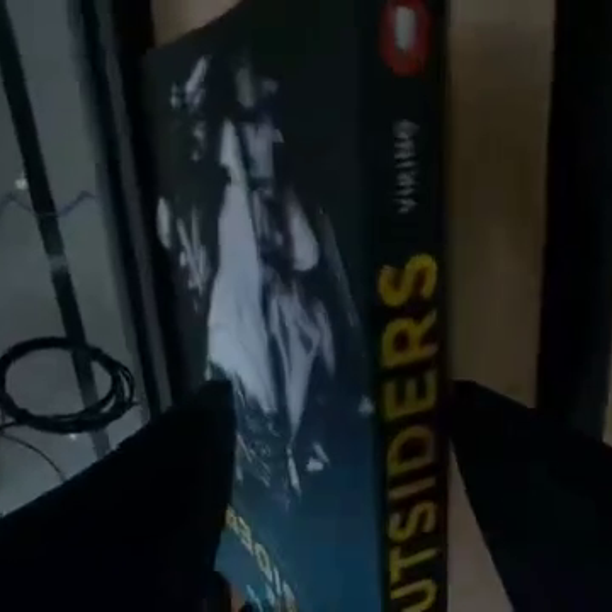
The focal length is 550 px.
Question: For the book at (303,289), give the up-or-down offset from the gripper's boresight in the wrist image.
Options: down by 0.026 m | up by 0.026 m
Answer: up by 0.026 m

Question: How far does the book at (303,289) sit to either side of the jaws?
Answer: left by 0.008 m

